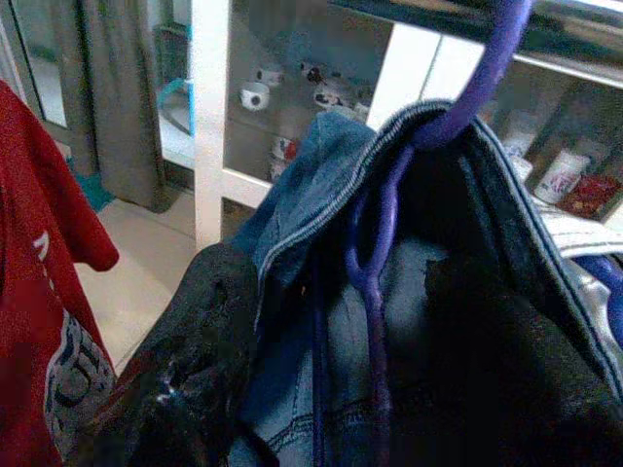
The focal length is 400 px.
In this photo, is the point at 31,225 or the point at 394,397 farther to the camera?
the point at 31,225

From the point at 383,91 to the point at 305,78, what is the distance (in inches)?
8.24

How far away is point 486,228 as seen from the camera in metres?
0.09

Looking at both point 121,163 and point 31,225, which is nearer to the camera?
point 31,225

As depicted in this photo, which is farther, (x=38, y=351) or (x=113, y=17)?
(x=113, y=17)

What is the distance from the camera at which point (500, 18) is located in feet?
0.23

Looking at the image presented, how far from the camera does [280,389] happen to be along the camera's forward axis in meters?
0.12

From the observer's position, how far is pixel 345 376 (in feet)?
0.35

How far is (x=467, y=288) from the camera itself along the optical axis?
8.4 centimetres

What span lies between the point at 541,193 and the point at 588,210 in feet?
0.22

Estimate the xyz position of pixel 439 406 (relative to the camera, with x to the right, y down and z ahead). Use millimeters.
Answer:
(31, 43, 93)

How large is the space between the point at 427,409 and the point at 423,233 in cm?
4.6

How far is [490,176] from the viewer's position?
8.5 centimetres

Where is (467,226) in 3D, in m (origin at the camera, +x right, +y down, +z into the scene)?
(0.039, 0.000, 0.096)

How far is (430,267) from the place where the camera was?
0.332ft

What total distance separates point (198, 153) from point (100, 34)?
0.49m

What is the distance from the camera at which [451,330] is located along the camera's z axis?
0.09 m

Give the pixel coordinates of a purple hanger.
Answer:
[375, 262]
